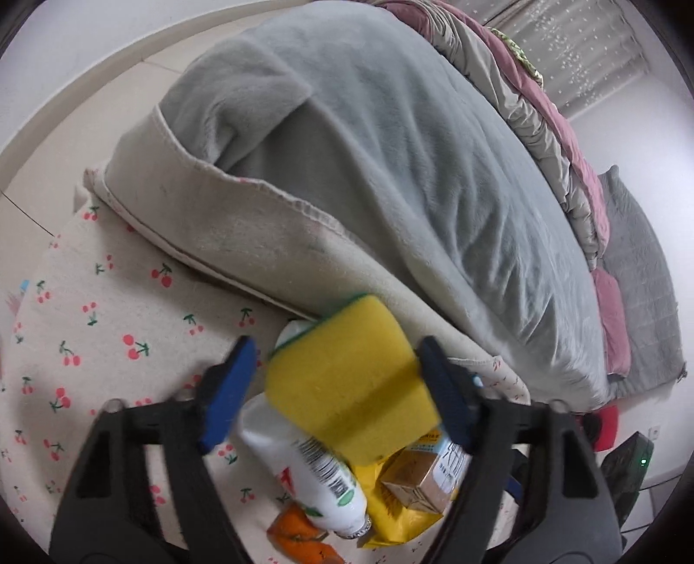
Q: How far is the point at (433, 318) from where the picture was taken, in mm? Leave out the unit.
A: 145
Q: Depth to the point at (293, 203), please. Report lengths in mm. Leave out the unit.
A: 95
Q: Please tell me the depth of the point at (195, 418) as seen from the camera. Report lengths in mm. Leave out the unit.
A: 62
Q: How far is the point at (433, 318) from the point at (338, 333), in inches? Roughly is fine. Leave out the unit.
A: 3
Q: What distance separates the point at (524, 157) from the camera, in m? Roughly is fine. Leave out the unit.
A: 0.50
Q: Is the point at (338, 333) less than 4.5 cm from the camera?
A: No
